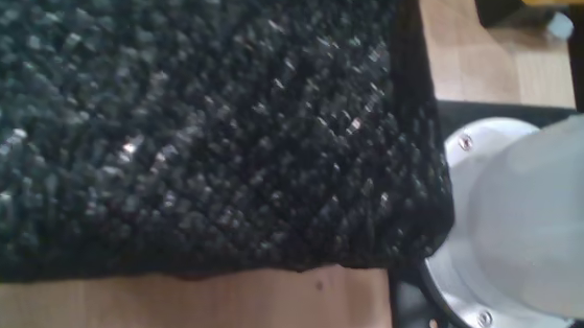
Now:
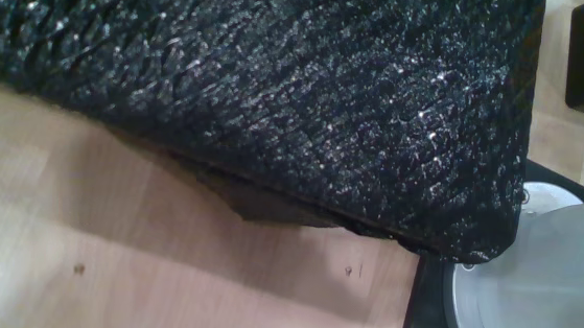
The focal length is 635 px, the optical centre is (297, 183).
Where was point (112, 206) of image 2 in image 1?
[55, 322]
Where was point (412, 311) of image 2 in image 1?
[395, 298]
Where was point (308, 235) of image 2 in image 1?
hidden
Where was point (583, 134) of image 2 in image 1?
[509, 50]
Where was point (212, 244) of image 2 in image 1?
[172, 317]
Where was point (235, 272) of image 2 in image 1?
out of view
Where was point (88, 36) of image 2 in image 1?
out of view
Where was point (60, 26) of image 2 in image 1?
out of view
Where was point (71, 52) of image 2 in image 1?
out of view
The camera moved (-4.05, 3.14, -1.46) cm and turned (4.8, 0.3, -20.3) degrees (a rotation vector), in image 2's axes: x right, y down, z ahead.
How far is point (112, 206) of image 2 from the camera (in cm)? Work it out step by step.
Same point in image 1: (55, 322)
Lens distortion: small
With the camera's turn undone = (55, 322) rotated by (-4.8, -0.3, 20.3) degrees = (4, 282)
Disparity in x = 4 - 112 = -108 px
Pixels from centre = 4 - 297 = -293 px
Depth = (focal length · move right - pixels from centre · move ahead) / disparity = (635 · (-4.05) - (-293) · (-1.46)) / (-108) = (-2571.75 - 427.78) / (-108) = -2999.53 / (-108) = 27.8 cm
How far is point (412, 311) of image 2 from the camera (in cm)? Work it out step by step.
Same point in image 1: (395, 298)
Lens distortion: small
With the camera's turn undone = (395, 298) rotated by (-4.8, -0.3, 20.3) degrees = (337, 380)
Disparity in x = 337 - 412 = -75 px
Pixels from centre = 337 - 297 = 40 px
Depth = (focal length · move right - pixels from centre · move ahead) / disparity = (635 · (-4.05) - 40 · (-1.46)) / (-75) = (-2571.75 - (-58.4)) / (-75) = -2513.35 / (-75) = 33.5 cm
